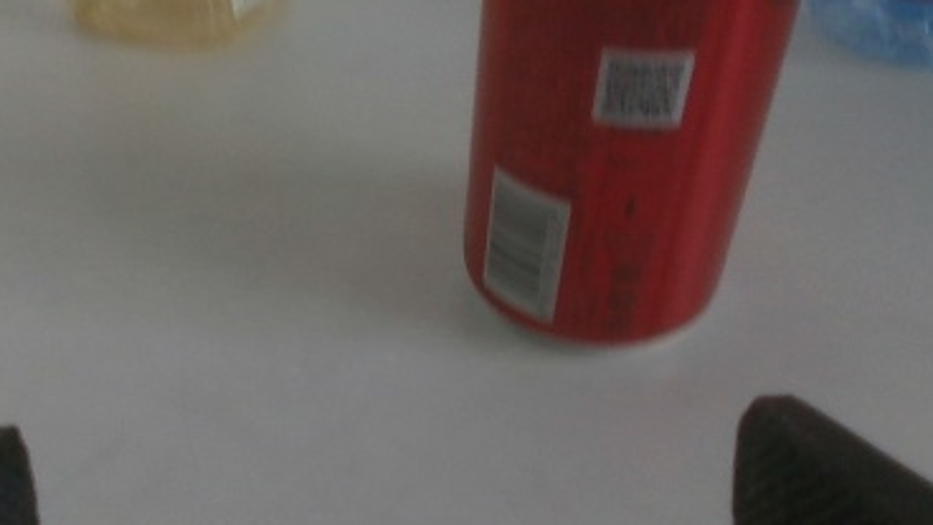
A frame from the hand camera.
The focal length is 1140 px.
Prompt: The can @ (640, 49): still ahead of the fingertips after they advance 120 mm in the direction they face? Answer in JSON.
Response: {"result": false}

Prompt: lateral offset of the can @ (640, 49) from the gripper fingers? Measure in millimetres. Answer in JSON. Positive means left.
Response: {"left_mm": -43}

